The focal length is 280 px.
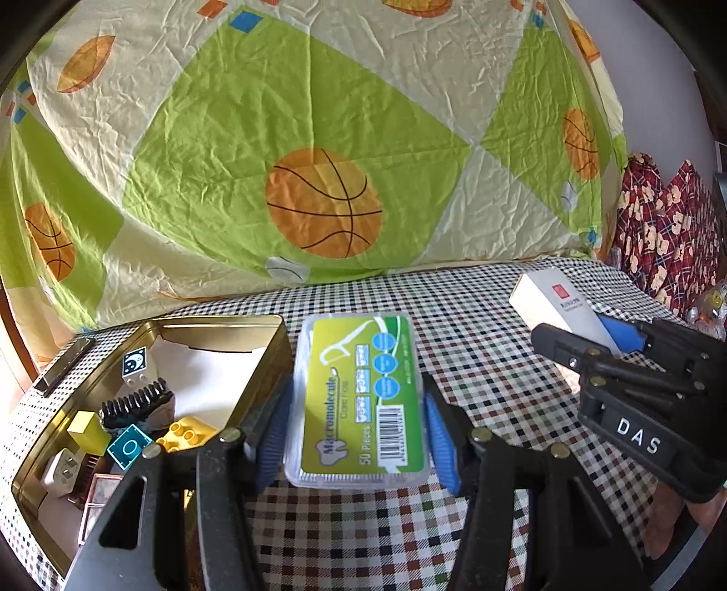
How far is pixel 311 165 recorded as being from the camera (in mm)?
323

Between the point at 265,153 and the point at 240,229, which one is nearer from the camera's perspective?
the point at 265,153

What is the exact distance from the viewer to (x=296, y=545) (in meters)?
0.115

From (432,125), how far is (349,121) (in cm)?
12.1

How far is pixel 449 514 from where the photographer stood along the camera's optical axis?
0.126 m

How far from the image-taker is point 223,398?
22.3cm

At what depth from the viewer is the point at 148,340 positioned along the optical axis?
26.5 centimetres

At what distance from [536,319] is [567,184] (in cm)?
48.1

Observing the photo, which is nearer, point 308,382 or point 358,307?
point 308,382

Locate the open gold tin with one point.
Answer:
(272,336)

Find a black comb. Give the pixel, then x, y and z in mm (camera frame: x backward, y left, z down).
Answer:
(136, 402), at (-160, 173, 72)

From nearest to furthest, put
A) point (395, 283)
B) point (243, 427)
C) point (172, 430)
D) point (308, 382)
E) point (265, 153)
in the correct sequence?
point (243, 427)
point (308, 382)
point (172, 430)
point (265, 153)
point (395, 283)

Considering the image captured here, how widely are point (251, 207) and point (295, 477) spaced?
339 mm

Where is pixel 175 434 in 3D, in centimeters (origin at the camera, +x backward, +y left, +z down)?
(-13.7, 11.5, 7.9)

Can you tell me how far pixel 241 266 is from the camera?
15.25 inches

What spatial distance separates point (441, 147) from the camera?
0.340 meters

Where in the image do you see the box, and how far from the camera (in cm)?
[554,299], 13.2 cm

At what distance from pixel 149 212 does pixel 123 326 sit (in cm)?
21.9

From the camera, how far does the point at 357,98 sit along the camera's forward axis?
11.45 inches

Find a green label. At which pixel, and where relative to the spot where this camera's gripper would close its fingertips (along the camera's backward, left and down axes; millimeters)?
[358, 390], offset (28, -1, -5)

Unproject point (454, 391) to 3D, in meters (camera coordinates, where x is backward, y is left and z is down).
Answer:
(-0.219, -0.084, 0.068)
